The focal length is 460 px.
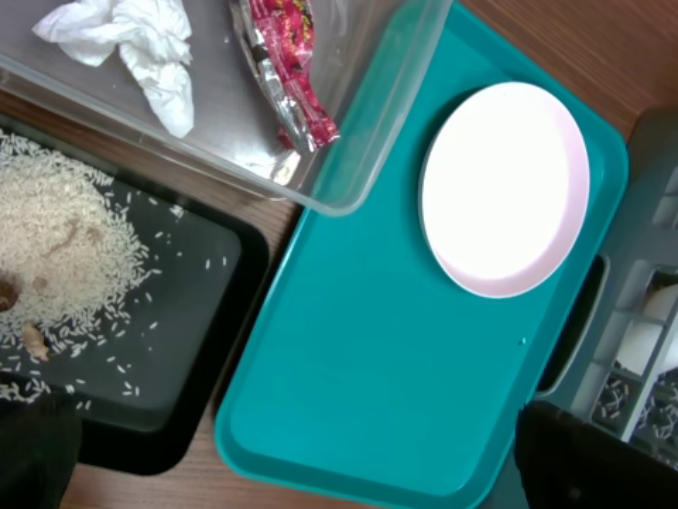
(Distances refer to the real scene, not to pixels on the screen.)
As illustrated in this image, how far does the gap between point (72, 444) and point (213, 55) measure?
0.282 m

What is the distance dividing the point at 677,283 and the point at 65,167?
49.7cm

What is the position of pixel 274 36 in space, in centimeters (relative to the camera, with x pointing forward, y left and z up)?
(29.4, 4.2, 14.1)

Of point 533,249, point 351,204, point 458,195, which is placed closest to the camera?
point 351,204

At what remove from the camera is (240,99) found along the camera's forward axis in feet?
1.050

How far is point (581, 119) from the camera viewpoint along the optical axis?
1.486 feet

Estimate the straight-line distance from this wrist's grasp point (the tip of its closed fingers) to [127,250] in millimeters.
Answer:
251

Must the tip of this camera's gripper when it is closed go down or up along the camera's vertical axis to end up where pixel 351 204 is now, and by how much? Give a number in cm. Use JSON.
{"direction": "up", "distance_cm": 6.2}

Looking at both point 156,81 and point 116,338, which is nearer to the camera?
point 156,81

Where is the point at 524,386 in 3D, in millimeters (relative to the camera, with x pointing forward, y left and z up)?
(472, -184, -132)

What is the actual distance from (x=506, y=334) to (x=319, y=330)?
20.1 cm

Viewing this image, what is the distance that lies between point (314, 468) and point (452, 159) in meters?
0.291

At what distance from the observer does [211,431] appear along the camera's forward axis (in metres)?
0.348

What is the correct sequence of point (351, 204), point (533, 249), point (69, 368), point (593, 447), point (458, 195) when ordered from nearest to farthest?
point (593, 447)
point (351, 204)
point (69, 368)
point (458, 195)
point (533, 249)

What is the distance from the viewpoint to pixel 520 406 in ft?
1.539

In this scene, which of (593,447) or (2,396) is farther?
(2,396)

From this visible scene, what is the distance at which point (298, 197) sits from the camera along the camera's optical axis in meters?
0.256

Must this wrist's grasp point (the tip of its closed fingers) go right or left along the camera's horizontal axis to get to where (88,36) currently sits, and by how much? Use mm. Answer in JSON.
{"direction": "left", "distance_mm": 129}

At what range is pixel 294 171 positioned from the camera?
0.342 metres

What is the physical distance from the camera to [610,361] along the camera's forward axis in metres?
0.437

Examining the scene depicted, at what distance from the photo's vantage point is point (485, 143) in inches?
16.26

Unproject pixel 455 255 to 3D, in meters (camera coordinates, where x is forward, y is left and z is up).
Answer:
(0.416, -0.102, -0.001)

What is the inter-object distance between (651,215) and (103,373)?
19.73 inches

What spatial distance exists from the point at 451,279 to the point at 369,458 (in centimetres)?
17.8

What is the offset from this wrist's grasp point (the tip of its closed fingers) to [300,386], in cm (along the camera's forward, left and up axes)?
(28.2, 2.4, -7.5)

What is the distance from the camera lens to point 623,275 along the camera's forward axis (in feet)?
1.498

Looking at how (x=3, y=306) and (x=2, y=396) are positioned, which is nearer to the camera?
(x=3, y=306)
